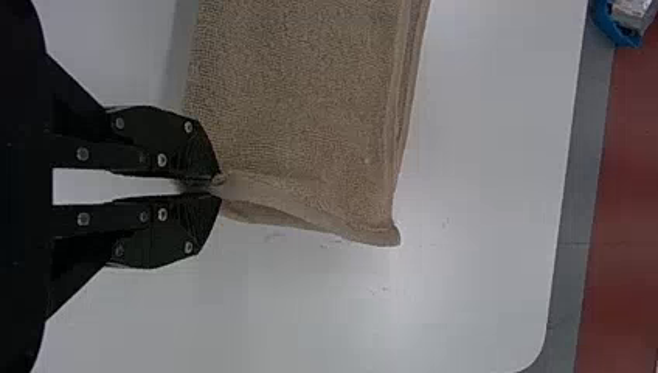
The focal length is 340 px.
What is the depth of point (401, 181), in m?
0.286
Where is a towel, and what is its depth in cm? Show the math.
Location: (304, 64)
Opposite edges: (184, 96), (409, 123)
Apparent span = sqrt((409 - 184)**2 + (123 - 96)**2) = 227 px
Actual span ~ 16.4 cm
Depth = focal length * actual span / apparent span = 340 * 16.4 / 227 = 24.6 cm
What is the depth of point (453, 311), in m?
0.318
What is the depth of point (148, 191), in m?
0.210
